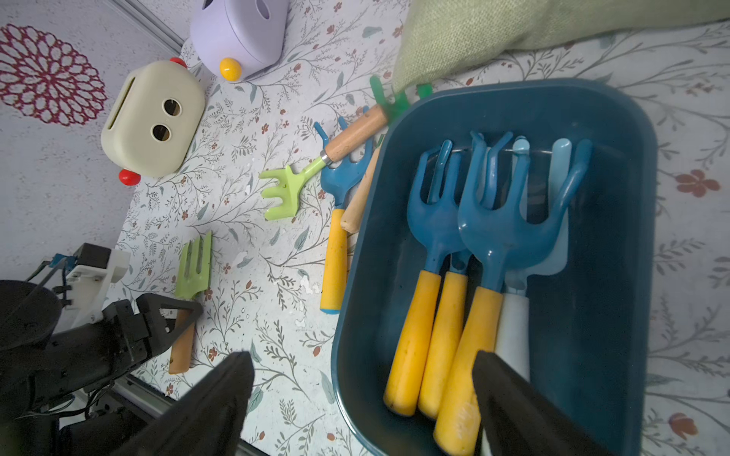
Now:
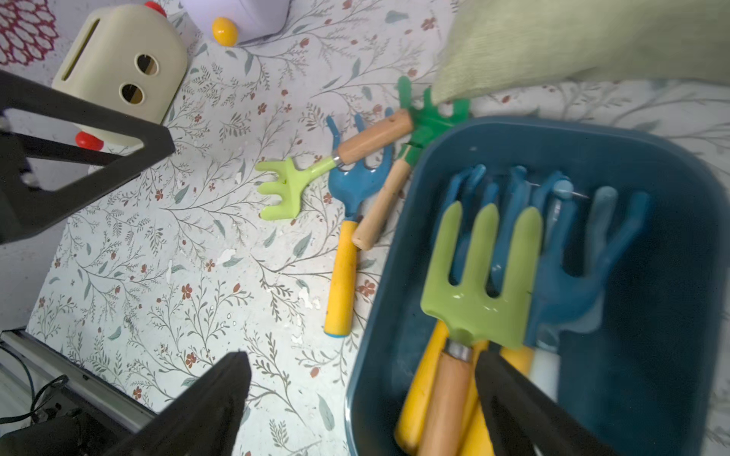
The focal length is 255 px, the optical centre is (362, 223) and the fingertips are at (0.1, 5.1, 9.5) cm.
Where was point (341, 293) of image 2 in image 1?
[332, 273]
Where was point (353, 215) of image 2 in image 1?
[342, 204]
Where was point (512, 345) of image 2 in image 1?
[483, 292]
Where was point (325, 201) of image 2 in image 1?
[319, 197]
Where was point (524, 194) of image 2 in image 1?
[482, 156]
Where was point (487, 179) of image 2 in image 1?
[452, 152]
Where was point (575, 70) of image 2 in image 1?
[508, 39]
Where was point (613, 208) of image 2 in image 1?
[568, 157]
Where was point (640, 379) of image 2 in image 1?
[601, 308]
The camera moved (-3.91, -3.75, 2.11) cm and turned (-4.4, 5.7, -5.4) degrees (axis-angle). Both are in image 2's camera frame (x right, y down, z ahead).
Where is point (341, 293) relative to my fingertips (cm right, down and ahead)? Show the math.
In image 1: (332, 273)
Lens distortion: small
Corrected for the turn = (332, 273) rotated by (4.4, -5.7, 5.4) degrees = (303, 249)
Disparity in y = 249 - 293 = -44 px
Pixels from centre = 249 - 223 = 26 px
Depth = (focal length * move down - pixels from centre * move ahead) / disparity = (255 * (-3.75) - 26 * 2.11) / (-44) = (-956.25 - 54.86) / (-44) = -1011.11 / (-44) = 23.0 cm
Right of the camera ≈ -1.9 cm
Down from the camera ≈ 5.9 cm
Offset = (right, down, depth) - fingertips = (-1.9, 5.9, 23.0) - (0.1, 5.1, 9.5) = (-2.0, 0.8, 13.5) cm
Would closing now pinch that exact spot? no
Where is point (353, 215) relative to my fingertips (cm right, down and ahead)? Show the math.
In image 1: (342, 204)
Lens distortion: small
Corrected for the turn = (342, 204) rotated by (4.4, -5.7, 5.4) degrees = (319, 181)
Disparity in x = 319 - 353 = -34 px
Pixels from centre = 319 - 362 = -43 px
Depth = (focal length * move right - pixels from centre * move ahead) / disparity = (255 * (-3.91) - (-43) * 2.11) / (-34) = (-997.05 - (-90.73)) / (-34) = -906.32 / (-34) = 26.7 cm
Right of the camera = (x - centre x) * depth / focal length = (353 - 362) * 26.7 / 255 = -0.9 cm
Down from the camera = (y - centre y) * depth / focal length = (215 - 223) * 26.7 / 255 = -0.8 cm
Offset = (right, down, depth) - fingertips = (-0.9, -0.8, 26.7) - (0.1, 5.1, 9.5) = (-1.0, -5.9, 17.2) cm
Would closing now pinch that exact spot? no
